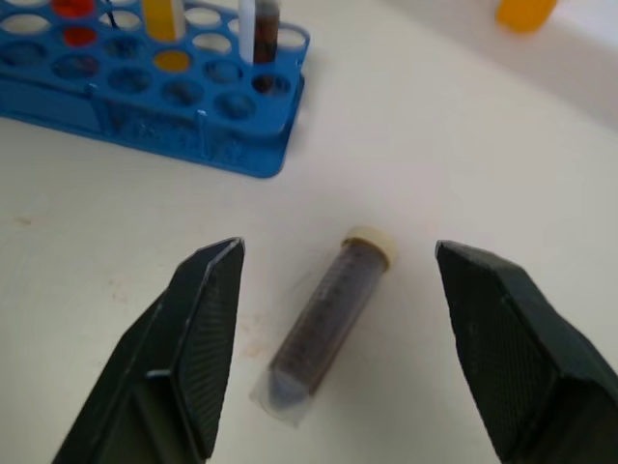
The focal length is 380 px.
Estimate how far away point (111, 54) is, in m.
0.26
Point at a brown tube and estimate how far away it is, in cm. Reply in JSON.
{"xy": [328, 318], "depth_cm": 19.9}
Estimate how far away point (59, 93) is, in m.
0.24
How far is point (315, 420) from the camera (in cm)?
19.0
